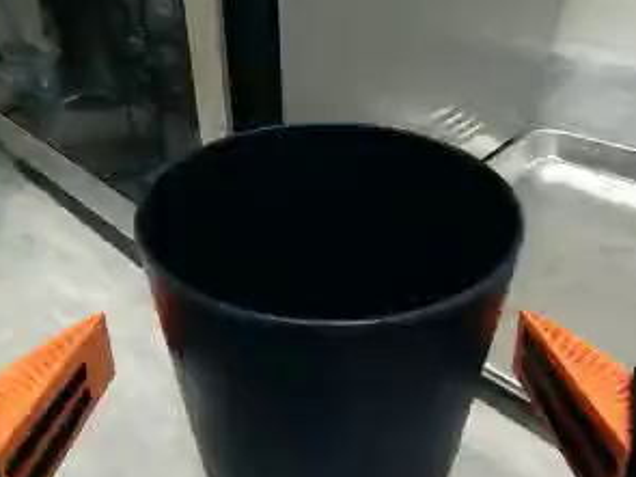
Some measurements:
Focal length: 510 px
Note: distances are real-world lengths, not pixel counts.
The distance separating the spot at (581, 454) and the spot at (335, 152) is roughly 10.8 centimeters.
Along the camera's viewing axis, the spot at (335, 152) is 15.8 centimeters out.
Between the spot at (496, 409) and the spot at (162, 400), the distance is 17.3 centimeters.
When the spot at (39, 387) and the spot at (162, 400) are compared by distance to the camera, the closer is the spot at (39, 387).
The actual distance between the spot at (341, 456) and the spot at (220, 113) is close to 14.7 centimeters.
